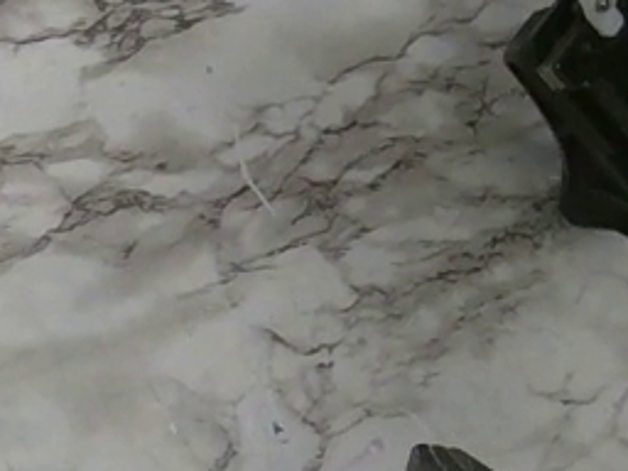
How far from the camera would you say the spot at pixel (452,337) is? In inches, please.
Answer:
Somewhere near 16.6 in.
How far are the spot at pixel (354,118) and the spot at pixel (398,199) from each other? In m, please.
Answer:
Estimated: 0.037 m.
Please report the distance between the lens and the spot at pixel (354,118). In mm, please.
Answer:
That's 438 mm.
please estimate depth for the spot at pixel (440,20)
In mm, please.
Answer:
The depth is 466 mm.
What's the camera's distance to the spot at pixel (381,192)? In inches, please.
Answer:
Looks like 17.0 in.
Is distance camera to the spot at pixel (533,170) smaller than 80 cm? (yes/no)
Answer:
yes
